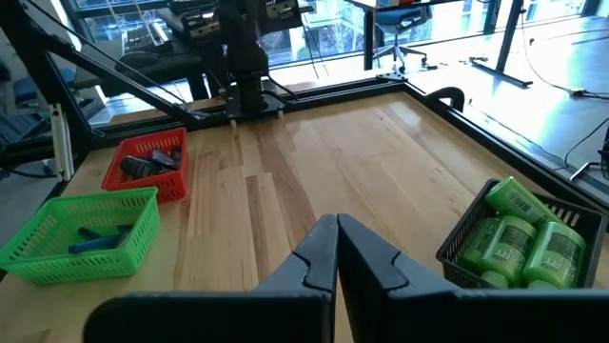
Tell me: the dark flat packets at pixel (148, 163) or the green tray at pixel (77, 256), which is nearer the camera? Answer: The green tray is closest.
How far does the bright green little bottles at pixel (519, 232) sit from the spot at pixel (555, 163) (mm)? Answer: approx 1968 millimeters
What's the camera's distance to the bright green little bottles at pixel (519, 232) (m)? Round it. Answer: Its depth is about 0.31 meters.
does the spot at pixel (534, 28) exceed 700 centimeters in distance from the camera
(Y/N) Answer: N
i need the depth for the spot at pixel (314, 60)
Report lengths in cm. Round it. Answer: Close to 354 centimeters.
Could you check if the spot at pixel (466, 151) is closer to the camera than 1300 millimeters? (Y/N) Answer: Y
